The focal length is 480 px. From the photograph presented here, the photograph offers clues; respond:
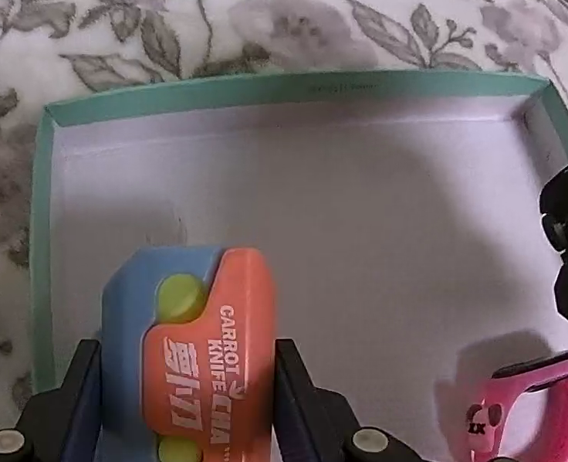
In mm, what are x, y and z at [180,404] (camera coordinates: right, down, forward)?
(-22, 38, 98)

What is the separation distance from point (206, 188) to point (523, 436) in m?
0.16

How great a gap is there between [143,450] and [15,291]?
3.70 inches

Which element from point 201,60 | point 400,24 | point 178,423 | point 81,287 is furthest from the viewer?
point 400,24

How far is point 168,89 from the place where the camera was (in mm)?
163

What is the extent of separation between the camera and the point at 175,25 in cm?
20.8

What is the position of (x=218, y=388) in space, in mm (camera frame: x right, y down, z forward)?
(-14, 35, 100)

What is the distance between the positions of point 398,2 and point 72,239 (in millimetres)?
214

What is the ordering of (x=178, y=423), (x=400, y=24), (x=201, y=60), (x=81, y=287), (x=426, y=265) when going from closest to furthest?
1. (x=178, y=423)
2. (x=81, y=287)
3. (x=426, y=265)
4. (x=201, y=60)
5. (x=400, y=24)

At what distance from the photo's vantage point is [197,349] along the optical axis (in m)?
0.10

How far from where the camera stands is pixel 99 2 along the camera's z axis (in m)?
0.21

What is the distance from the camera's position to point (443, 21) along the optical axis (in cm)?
24.5

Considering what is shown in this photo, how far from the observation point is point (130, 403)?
9.7 centimetres

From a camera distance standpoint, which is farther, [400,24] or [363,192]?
[400,24]

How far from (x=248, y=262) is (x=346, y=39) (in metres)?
0.16

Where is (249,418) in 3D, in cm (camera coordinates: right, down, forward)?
(-0.6, 4.2, 10.1)

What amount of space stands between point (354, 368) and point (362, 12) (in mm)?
180

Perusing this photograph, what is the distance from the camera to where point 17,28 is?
197mm

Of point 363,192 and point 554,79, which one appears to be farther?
point 554,79

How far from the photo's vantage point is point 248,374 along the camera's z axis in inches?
4.03

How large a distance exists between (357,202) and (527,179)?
9.4cm

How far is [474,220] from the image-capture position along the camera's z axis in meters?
0.19

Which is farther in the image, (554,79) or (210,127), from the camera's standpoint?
(554,79)
